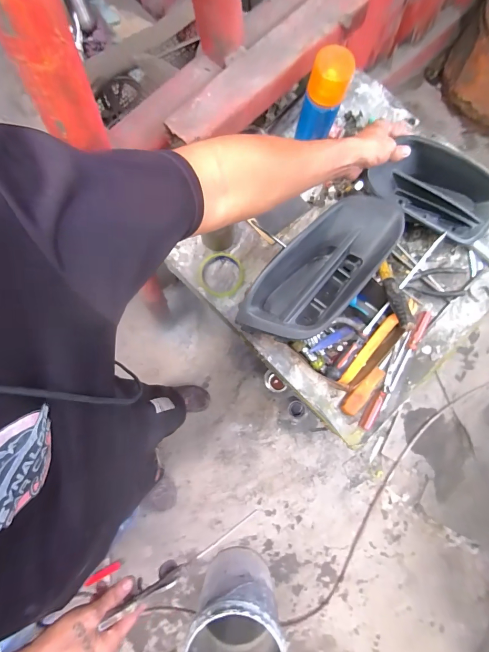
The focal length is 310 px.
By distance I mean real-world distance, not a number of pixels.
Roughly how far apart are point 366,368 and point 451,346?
0.21 m

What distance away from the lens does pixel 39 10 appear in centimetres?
29.1

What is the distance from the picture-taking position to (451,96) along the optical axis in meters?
1.47

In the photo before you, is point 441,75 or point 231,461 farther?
point 441,75

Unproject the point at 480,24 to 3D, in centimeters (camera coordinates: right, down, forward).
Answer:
(92.4, -117.9, 121.8)

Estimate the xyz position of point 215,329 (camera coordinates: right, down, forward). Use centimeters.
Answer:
(-12.6, 1.7, 136.6)

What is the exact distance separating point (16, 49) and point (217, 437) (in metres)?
1.24

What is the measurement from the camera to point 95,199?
0.22 metres

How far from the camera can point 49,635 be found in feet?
1.27

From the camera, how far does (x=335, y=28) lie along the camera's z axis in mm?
508

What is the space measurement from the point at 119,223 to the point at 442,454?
1510 millimetres

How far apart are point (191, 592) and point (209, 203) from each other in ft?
4.83

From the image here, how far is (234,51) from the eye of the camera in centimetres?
49.8

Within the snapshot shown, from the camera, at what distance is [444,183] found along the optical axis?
1.941 ft

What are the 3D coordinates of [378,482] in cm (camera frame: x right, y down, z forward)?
(54.3, 63.2, 125.8)

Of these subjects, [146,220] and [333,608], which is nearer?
[146,220]

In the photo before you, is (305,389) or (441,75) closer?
(305,389)

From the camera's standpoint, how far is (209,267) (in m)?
0.65

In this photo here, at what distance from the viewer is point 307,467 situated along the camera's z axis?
127.5 centimetres

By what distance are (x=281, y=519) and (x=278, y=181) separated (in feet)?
4.23

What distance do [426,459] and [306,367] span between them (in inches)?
40.41

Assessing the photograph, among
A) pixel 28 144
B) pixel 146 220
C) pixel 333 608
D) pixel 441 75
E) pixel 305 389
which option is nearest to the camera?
pixel 28 144

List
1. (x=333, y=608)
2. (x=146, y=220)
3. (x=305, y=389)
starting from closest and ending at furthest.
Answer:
(x=146, y=220) → (x=305, y=389) → (x=333, y=608)
